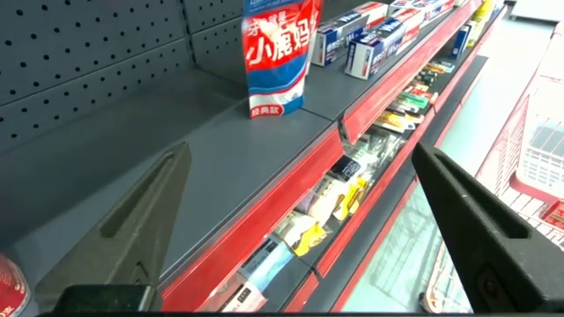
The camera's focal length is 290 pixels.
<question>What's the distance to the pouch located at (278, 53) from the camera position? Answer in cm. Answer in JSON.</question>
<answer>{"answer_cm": 34}</answer>
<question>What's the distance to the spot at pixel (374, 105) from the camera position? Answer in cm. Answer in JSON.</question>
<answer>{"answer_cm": 45}</answer>
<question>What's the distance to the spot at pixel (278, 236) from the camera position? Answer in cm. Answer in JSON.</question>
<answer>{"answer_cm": 70}</answer>
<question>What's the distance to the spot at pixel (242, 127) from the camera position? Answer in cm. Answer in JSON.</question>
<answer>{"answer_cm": 39}</answer>
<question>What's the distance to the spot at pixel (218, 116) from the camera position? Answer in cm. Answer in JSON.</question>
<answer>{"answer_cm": 41}</answer>
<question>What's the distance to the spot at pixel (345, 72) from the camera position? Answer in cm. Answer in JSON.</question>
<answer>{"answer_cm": 49}</answer>
